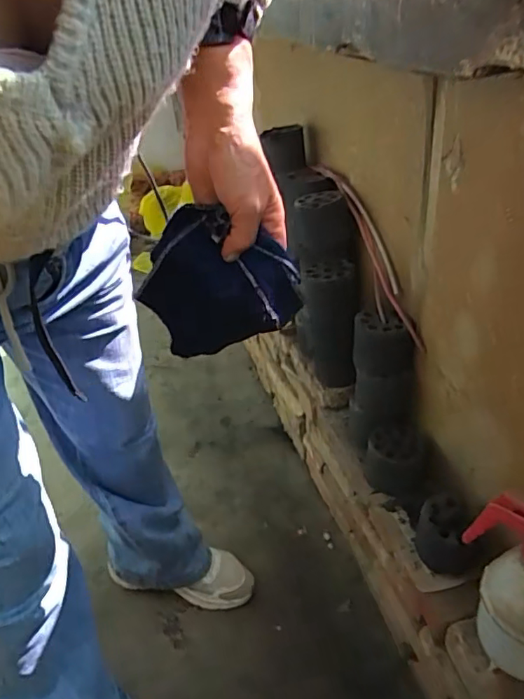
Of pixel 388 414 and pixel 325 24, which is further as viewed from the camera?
pixel 388 414

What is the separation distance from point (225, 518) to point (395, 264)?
611mm

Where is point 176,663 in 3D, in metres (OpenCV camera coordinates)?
(-0.140, 0.512, 0.868)

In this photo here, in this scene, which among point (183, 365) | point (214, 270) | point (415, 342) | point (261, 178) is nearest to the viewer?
point (261, 178)

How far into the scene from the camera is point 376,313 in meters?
0.906

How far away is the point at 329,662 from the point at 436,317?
582 mm

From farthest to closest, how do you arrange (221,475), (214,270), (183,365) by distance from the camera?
(183,365) → (221,475) → (214,270)

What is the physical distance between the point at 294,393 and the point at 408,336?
39.5cm

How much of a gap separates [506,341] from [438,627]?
40.8 cm

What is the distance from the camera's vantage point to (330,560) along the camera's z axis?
1.015 metres

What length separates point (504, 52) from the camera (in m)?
0.433

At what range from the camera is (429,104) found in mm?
695

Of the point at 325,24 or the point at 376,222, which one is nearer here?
the point at 325,24

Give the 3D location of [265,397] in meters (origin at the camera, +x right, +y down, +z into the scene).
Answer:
(0.009, 0.130, 1.441)

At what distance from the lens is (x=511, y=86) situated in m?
0.561

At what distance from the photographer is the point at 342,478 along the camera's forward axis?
3.293 feet

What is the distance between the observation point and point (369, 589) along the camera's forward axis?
960 millimetres

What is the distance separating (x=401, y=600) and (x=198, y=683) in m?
0.347

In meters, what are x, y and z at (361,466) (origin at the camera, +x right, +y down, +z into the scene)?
(0.172, 0.202, 0.918)

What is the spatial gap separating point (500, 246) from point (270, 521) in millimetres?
707

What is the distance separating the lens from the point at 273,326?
469 millimetres

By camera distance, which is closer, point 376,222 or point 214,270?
point 214,270

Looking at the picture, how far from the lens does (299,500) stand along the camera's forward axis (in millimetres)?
1127
